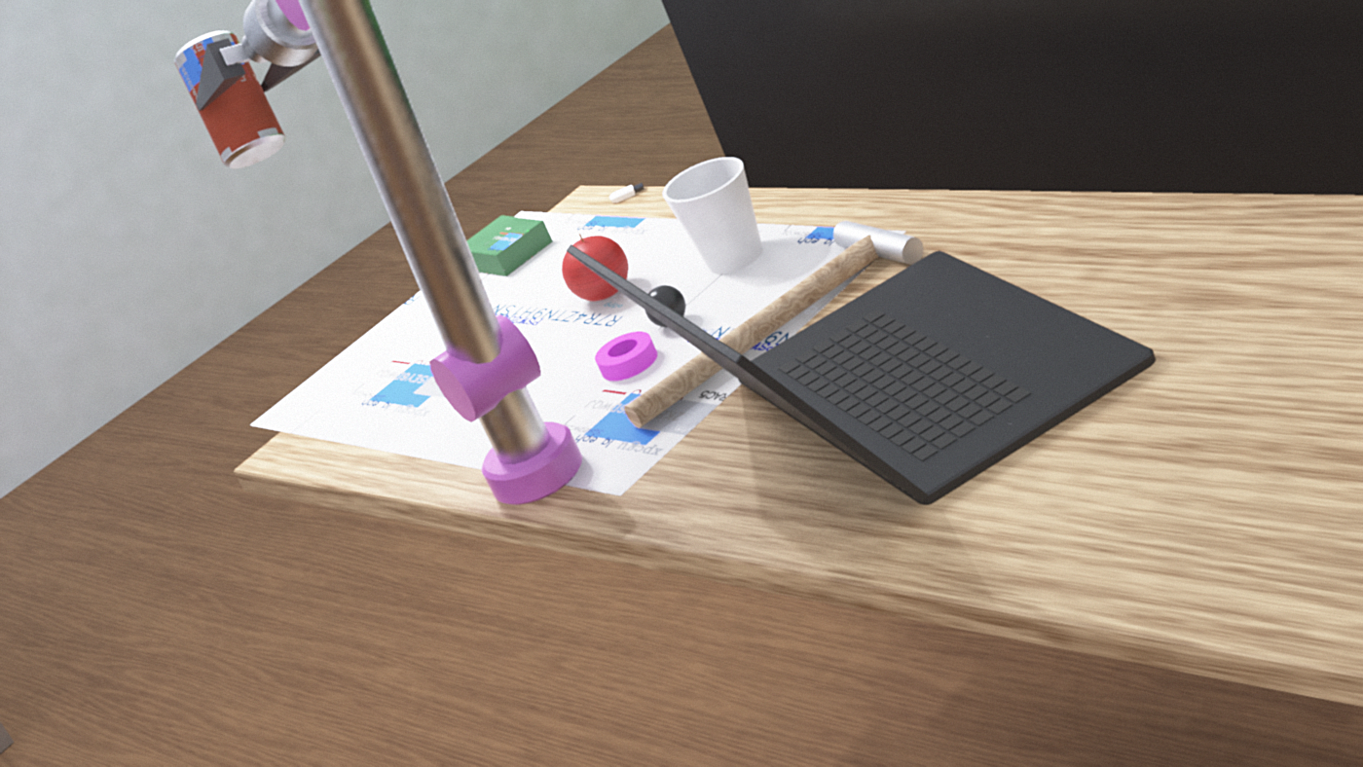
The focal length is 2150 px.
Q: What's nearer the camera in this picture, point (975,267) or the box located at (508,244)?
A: Point (975,267) is closer to the camera.
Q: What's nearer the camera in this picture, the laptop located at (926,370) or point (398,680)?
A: The laptop located at (926,370) is closer to the camera.
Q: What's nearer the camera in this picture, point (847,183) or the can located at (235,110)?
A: The can located at (235,110) is closer to the camera.
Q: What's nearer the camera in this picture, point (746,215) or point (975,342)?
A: Point (975,342) is closer to the camera.
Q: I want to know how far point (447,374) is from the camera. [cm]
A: Estimated at 192 centimetres.
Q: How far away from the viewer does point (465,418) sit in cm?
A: It's 195 centimetres away.
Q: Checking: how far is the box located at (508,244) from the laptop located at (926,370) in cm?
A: Around 71 centimetres, point to point.
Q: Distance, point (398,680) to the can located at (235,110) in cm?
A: 156 centimetres or so.
